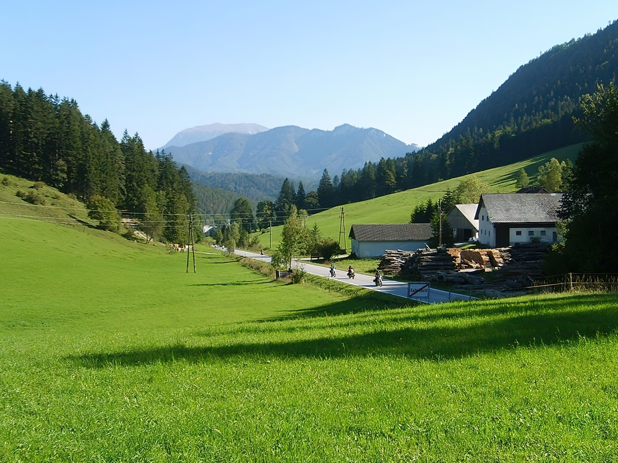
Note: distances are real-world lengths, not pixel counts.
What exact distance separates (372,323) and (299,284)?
1532 inches

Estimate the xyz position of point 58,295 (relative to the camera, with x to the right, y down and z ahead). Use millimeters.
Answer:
(-23451, 5979, 43186)

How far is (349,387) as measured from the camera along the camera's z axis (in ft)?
26.3

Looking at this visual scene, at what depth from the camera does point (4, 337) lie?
2235cm

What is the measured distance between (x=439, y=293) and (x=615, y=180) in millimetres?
15344

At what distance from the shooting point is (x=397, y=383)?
8.03 metres

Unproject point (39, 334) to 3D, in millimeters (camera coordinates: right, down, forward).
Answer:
(-14061, 5385, 24188)

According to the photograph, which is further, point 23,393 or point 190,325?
point 190,325

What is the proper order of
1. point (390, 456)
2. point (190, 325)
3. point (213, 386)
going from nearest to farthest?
point (390, 456) < point (213, 386) < point (190, 325)

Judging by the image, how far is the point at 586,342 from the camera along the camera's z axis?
9.73 metres

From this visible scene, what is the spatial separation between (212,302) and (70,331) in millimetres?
15317

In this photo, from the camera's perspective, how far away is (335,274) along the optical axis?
58.2 m

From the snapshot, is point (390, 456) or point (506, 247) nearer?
point (390, 456)

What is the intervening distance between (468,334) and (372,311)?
1093 cm

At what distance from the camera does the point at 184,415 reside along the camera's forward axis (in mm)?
7060

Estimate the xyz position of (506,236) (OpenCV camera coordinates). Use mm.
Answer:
(29074, 745, 64166)

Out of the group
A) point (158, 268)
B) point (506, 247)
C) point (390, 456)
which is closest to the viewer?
point (390, 456)

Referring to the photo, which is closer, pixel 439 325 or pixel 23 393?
pixel 23 393

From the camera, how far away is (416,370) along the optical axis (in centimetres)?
877

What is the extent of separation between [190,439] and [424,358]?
17.8ft

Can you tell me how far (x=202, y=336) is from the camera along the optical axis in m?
16.5

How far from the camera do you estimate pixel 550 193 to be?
233 feet

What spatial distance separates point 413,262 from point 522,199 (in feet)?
87.7
